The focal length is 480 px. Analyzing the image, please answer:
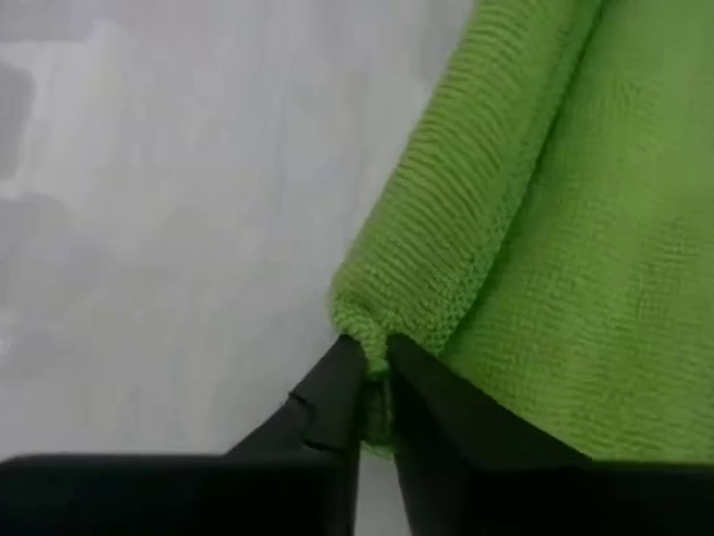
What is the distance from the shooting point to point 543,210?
0.110 m

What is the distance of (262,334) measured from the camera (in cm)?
12.5

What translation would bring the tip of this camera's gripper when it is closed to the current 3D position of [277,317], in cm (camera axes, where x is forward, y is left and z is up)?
(1.6, 2.6, 0.6)

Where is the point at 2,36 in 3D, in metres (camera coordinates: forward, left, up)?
(0.154, 0.118, 0.077)

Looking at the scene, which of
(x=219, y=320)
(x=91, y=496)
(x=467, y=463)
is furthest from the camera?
(x=219, y=320)

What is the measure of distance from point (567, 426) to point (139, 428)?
4.07 inches

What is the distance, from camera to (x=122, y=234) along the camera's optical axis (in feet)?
0.444

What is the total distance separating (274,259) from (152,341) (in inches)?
1.57

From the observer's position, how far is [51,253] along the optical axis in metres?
0.137

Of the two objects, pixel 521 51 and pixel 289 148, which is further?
pixel 289 148

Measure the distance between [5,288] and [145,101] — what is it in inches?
2.71

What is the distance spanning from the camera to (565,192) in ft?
0.360

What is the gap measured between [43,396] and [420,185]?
116mm

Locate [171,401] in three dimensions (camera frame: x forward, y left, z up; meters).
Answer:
(0.125, 0.049, -0.035)

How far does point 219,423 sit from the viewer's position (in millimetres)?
122

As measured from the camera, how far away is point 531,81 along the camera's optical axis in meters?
0.106

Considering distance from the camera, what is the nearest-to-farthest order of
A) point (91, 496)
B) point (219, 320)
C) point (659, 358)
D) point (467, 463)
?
point (91, 496) → point (467, 463) → point (659, 358) → point (219, 320)

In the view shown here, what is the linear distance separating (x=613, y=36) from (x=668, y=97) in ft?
0.063

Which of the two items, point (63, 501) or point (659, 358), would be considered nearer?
point (63, 501)

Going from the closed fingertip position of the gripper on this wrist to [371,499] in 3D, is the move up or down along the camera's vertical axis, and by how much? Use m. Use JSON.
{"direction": "down", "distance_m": 0.037}

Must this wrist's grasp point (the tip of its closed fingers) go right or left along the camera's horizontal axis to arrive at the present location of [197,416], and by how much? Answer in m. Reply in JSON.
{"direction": "left", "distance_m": 0.046}

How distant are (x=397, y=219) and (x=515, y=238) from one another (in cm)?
2.8

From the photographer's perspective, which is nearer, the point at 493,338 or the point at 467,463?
the point at 467,463

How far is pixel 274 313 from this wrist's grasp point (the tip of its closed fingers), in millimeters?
32

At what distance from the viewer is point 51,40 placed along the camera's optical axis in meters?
0.151

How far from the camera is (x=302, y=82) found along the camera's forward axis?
0.452 feet

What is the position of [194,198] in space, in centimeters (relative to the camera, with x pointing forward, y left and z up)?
(13.5, 4.6, 2.0)
